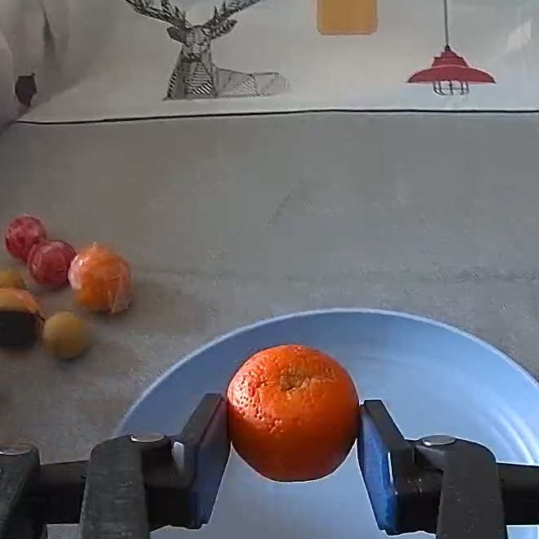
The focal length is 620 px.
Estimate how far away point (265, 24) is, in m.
0.60
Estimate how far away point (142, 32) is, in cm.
62.9
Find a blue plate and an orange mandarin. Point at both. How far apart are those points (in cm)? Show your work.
Blue plate: at (464, 375), depth ≈ 27.7 cm
Orange mandarin: at (293, 411), depth ≈ 13.5 cm
Difference across the image ≈ 8.2 cm
Depth difference = 27.7 - 13.5 = 14.2 cm
Distance = √(difference across the image² + depth difference²) = √(8.2² + 14.2²) = 16.4 cm
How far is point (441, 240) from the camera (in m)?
0.38
